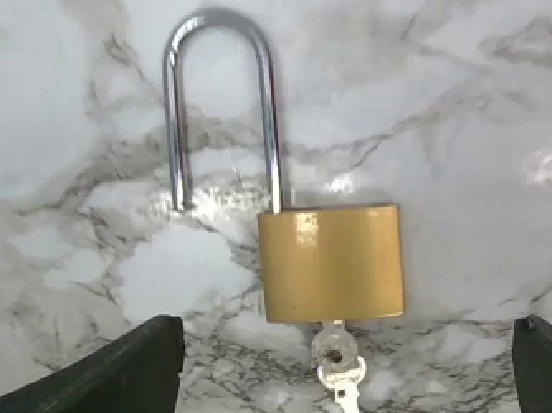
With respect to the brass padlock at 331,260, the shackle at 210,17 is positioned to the left in the frame.
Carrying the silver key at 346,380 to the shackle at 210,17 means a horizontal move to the left in the frame.
